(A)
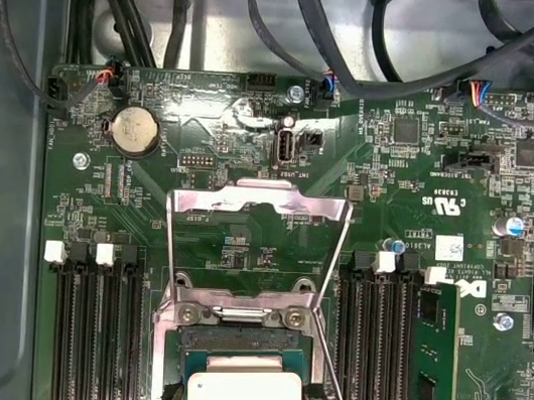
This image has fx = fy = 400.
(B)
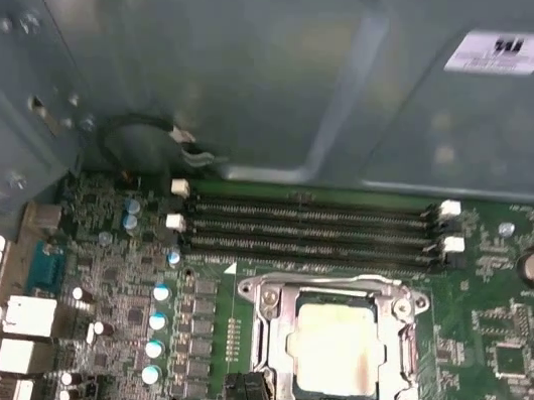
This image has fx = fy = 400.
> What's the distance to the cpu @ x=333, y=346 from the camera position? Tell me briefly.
The depth of the cpu @ x=333, y=346 is 20.0 cm.
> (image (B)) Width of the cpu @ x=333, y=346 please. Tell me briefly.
To grasp the cpu @ x=333, y=346, the gripper must open about 4.5 cm.
